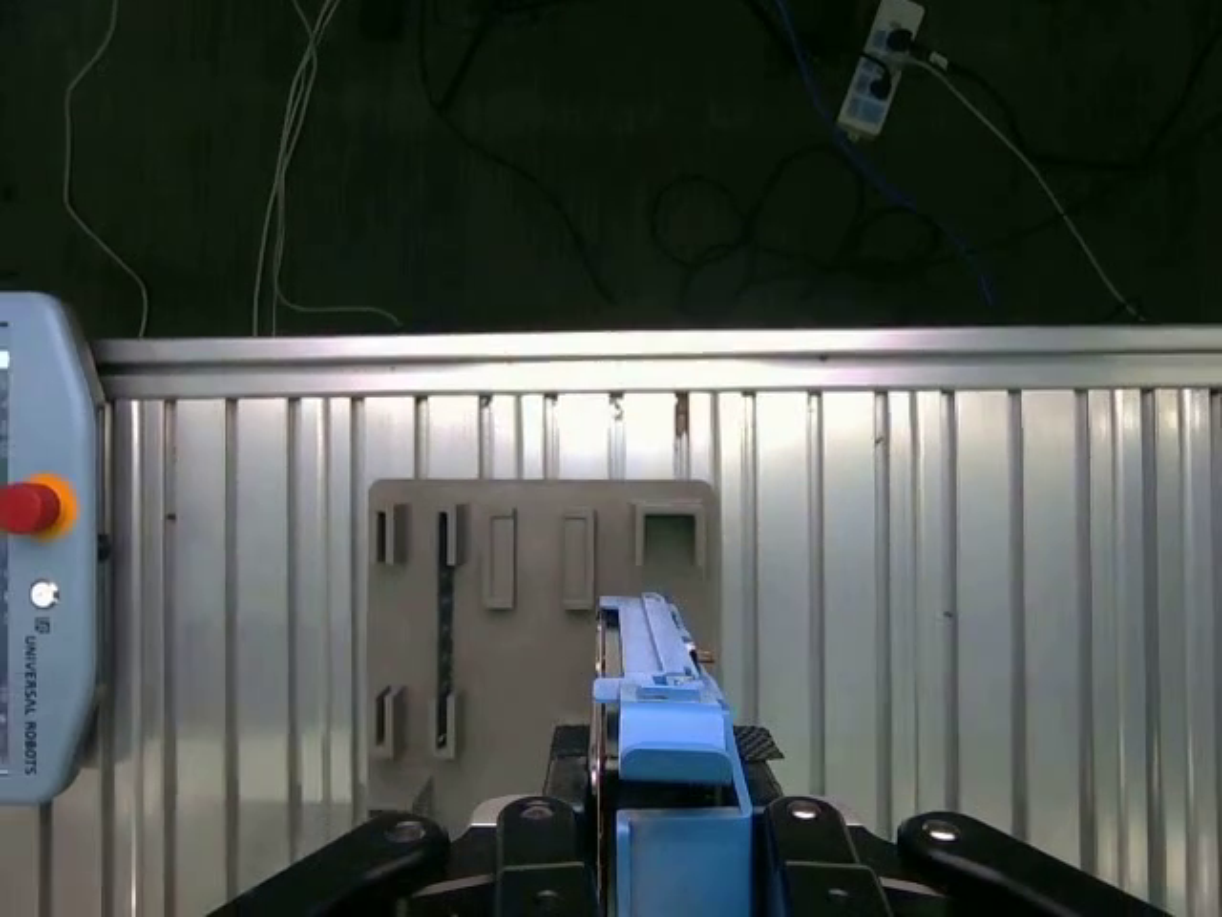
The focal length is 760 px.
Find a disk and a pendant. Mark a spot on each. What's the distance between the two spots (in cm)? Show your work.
Disk: pixel (663, 734), depth ≈ 13.2 cm
Pendant: pixel (39, 633), depth ≈ 42.8 cm
Difference in the image plane ≈ 33.9 cm
Depth difference = 42.8 - 13.2 = 29.6 cm
Straight-line distance = sqrt(difference in the image plane^2 + depth difference^2) = sqrt(33.9^2 + 29.6^2) = 45.0 cm
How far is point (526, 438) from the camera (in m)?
0.462
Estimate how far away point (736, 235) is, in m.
1.290
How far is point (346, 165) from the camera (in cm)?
132.7
